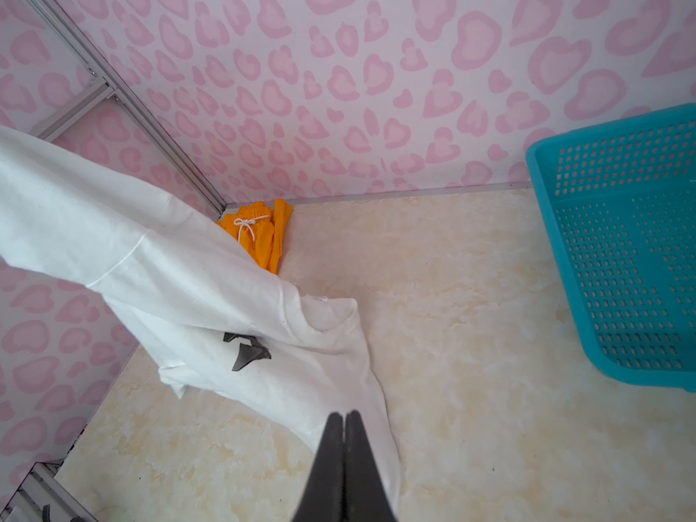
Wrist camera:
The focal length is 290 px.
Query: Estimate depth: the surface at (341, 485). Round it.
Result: 0.07 m
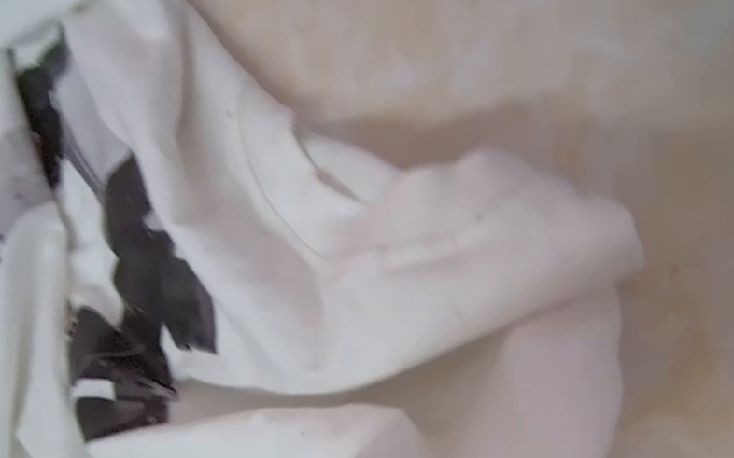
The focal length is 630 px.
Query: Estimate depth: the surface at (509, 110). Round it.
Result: 0.23 m
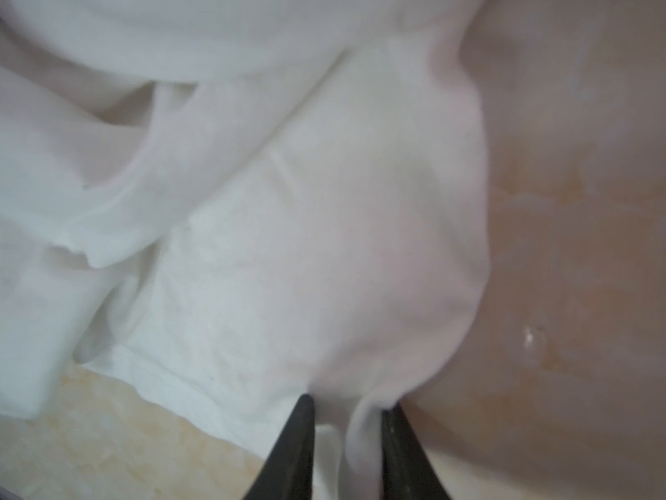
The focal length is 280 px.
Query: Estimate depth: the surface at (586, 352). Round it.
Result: 0.07 m
